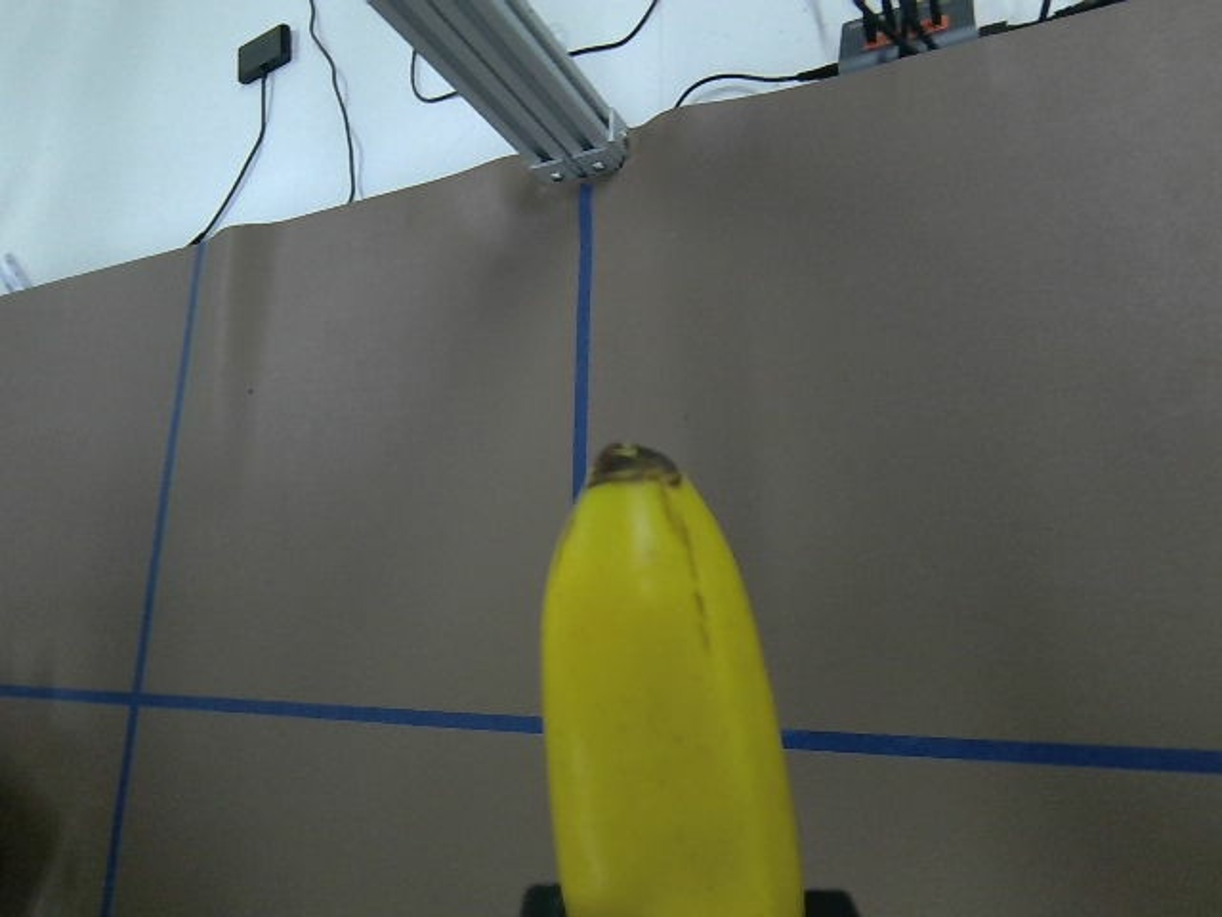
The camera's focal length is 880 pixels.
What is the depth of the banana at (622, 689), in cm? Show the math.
Real size ≈ 3.6 cm
Edges: (542, 699), (764, 674)
Size in pixels = √((764 − 542)² + (699 − 674)²) = 223 px
Distance = focal length × real size ÷ size in pixels = 880 × 3.6 ÷ 223 = 14.2 cm
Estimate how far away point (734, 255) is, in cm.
55.4
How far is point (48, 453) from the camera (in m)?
0.825
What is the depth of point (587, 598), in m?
0.142
